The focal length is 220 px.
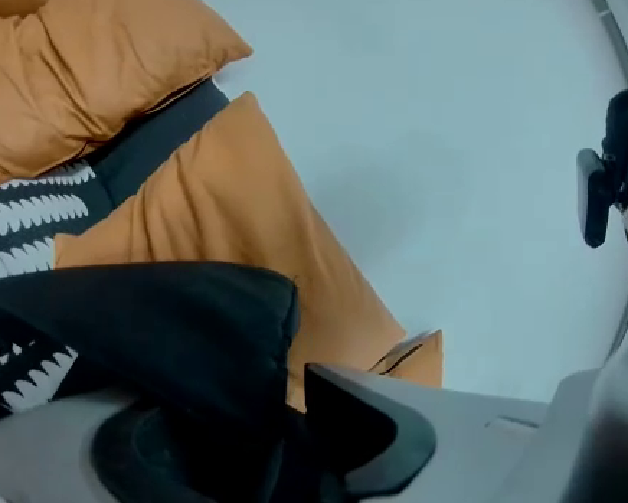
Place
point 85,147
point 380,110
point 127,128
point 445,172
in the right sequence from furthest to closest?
point 445,172, point 380,110, point 127,128, point 85,147

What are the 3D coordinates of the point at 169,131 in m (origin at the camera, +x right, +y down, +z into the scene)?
(-0.245, -0.219, 0.304)

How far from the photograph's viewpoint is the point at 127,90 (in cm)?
21.0

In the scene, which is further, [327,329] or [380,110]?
[380,110]

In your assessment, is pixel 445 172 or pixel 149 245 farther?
pixel 445 172

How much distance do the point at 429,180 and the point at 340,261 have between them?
0.35m

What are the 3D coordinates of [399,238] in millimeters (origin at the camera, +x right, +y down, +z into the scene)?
(207, -32, 526)

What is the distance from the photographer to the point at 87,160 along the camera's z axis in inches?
10.49

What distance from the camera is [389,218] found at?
1.673ft

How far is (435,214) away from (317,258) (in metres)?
0.39

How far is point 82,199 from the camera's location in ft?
0.80

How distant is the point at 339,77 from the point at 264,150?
30.6cm

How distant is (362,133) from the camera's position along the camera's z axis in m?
0.45

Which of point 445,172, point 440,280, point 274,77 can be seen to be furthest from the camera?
point 440,280

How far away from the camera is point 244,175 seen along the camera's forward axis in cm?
25.2

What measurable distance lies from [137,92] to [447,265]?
2.499ft

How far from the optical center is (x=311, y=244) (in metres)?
0.28

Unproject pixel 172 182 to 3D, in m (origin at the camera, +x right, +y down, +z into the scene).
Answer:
(-0.172, -0.090, 0.228)

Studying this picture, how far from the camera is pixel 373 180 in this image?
1.581ft

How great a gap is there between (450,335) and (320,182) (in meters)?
0.61

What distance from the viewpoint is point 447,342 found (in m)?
0.64

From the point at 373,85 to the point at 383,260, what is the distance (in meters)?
0.40

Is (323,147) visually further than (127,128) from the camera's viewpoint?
Yes
